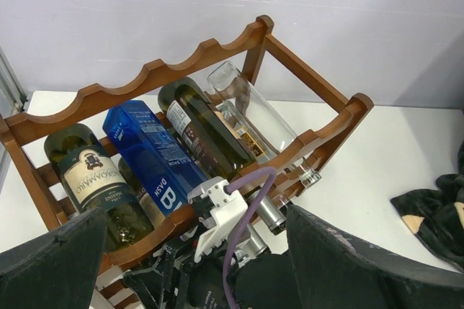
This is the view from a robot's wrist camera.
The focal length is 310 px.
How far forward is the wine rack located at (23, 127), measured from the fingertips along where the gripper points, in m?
0.187 m
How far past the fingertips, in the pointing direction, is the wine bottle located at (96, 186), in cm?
15.1 cm
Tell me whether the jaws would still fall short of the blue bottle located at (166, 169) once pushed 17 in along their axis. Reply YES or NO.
NO
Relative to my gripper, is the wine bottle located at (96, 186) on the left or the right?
Left
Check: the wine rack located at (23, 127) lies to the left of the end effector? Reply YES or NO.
YES
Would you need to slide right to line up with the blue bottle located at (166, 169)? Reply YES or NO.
NO
